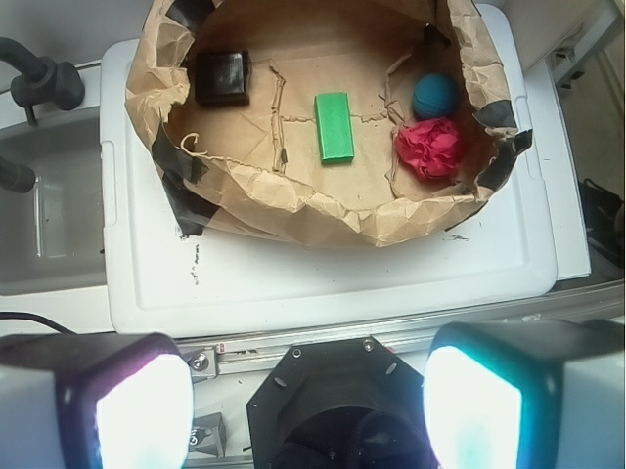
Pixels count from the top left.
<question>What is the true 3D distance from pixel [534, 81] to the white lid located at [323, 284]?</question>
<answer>28.3 cm</answer>
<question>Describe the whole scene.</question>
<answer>A makeshift brown container with dark patches on its rim rests on a white, lid-like surface, holding a few small colourful items. A grey basin with dark fittings is on the left. Parts of the gripper, with two brightly glowing areas, show along the bottom edge.</answer>
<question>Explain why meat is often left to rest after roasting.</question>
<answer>Resting helps the meat keep more of its juices when it is cut.</answer>
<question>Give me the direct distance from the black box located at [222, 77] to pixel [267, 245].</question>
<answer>15.8 cm</answer>
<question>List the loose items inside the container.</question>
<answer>black box, green block, blue ball, crumpled red item</answer>
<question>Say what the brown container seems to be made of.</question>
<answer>crumpled paper</answer>
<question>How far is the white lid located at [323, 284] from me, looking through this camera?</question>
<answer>28.4 cm</answer>
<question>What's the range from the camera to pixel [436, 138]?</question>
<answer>25.9 cm</answer>
